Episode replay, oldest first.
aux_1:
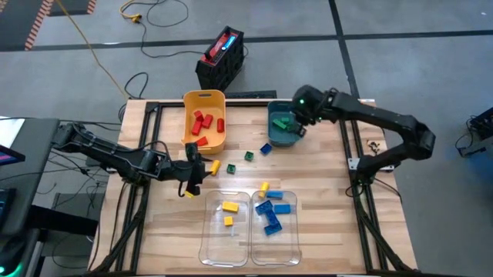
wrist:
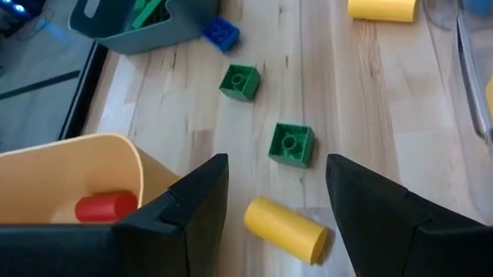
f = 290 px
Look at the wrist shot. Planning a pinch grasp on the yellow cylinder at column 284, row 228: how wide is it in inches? 1.2
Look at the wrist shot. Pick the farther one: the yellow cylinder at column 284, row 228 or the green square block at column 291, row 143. green square block
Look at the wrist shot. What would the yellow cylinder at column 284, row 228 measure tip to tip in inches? 2.9
